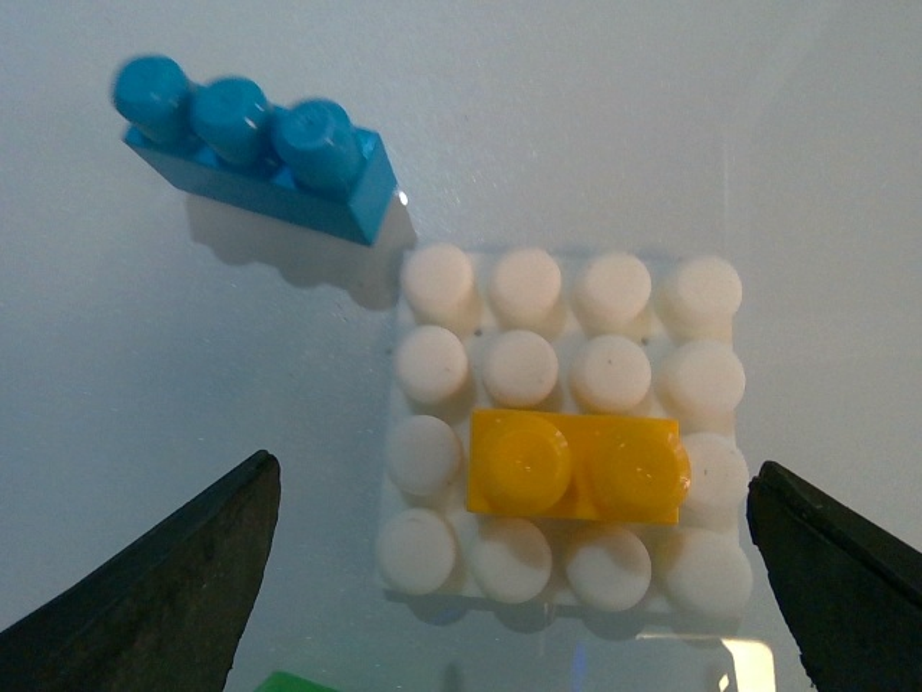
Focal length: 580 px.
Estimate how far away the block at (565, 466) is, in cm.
16.3
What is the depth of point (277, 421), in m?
0.253
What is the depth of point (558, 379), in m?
0.200
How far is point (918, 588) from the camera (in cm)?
6.9
